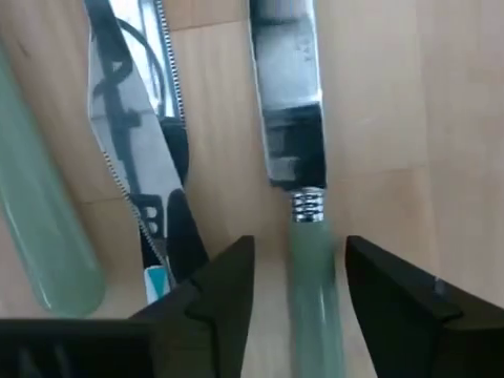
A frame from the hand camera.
[request] If a tape measure were stretched from the pale green knife handle near [309, 290] to the serrated blade near [129, 135], which way would it unroll in the image, left or right?
[reply] left
[request] After a quarter turn clockwise of the image, which of the serrated blade near [129, 135] or the pale green knife handle near [309, 290] lies closer to the right edge?
[reply] the serrated blade
[request] In the camera image, which way should you move to go from the pale green knife handle near [309, 290] toward the serrated blade near [129, 135], right or left?
[reply] left
